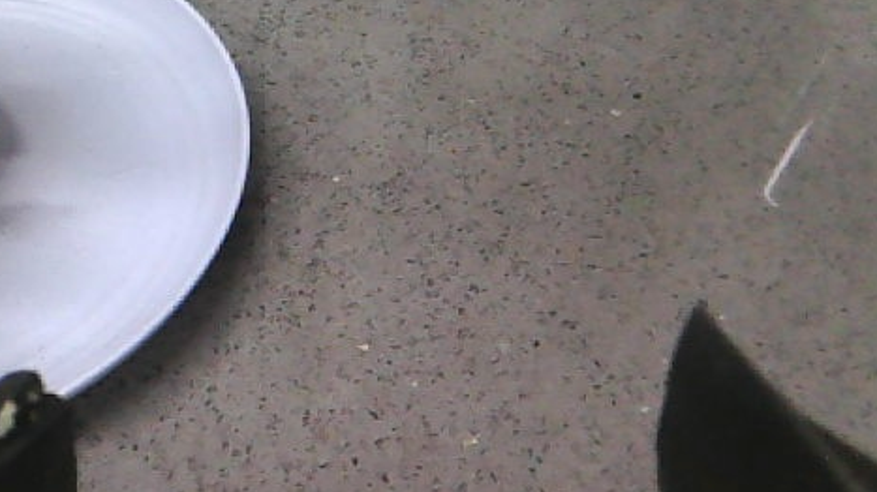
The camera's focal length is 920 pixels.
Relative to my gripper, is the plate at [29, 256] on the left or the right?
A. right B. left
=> B.
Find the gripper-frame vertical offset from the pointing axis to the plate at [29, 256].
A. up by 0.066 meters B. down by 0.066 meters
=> B.
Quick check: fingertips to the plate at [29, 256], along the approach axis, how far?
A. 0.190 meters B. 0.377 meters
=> A.
